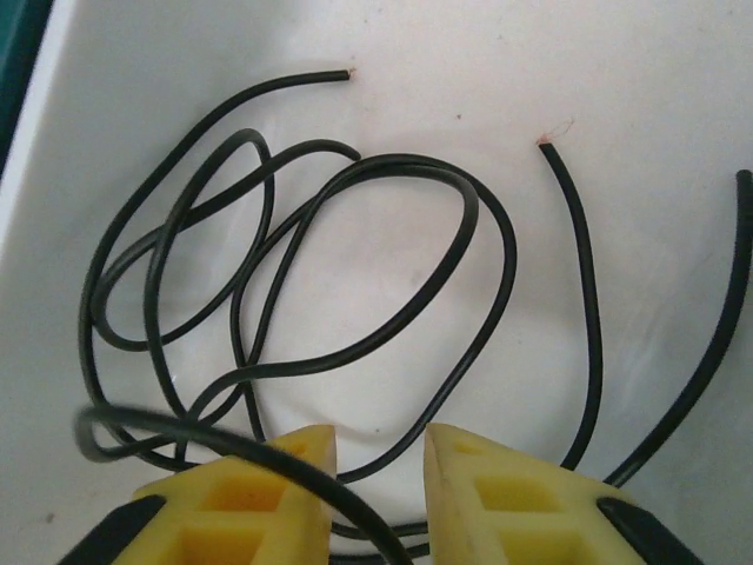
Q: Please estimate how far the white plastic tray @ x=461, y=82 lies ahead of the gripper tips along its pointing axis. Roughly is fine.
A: 7 cm more.
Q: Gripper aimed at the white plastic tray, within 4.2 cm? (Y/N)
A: N.
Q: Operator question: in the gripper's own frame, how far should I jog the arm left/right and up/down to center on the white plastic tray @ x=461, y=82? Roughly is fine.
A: You'd move 2 cm to the right and 6 cm up.
